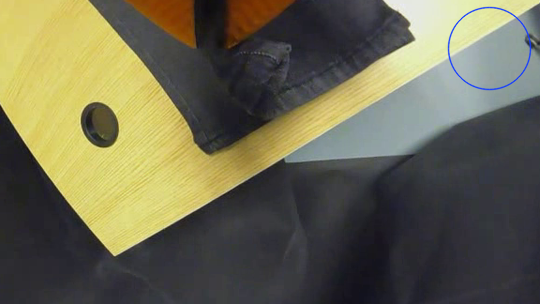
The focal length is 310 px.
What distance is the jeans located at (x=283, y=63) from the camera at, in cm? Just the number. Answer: 22.2
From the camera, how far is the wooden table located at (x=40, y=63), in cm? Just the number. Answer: 27.8
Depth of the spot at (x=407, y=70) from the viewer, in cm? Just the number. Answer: 21.4
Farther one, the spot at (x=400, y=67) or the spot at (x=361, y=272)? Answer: spot at (x=361, y=272)
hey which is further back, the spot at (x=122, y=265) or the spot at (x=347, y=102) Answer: spot at (x=122, y=265)
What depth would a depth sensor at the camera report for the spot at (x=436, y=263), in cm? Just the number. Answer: 41.3
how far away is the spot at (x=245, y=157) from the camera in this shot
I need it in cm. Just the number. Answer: 27.6
